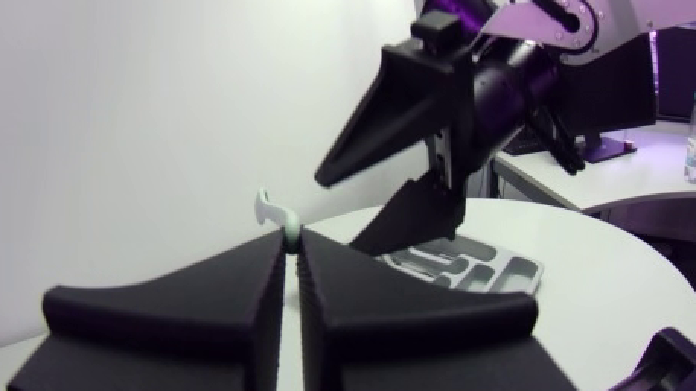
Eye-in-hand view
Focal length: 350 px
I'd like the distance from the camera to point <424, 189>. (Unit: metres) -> roughly 0.248 m
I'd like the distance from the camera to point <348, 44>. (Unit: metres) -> roughly 0.926 m
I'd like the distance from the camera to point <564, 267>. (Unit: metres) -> roughly 0.576 m
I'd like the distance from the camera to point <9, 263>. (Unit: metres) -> roughly 0.385 m
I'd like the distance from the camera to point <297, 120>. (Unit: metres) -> roughly 0.840 m
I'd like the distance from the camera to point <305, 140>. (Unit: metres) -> roughly 0.872 m
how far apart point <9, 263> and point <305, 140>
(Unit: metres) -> roughly 0.742 m
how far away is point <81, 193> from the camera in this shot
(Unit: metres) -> roughly 0.484 m
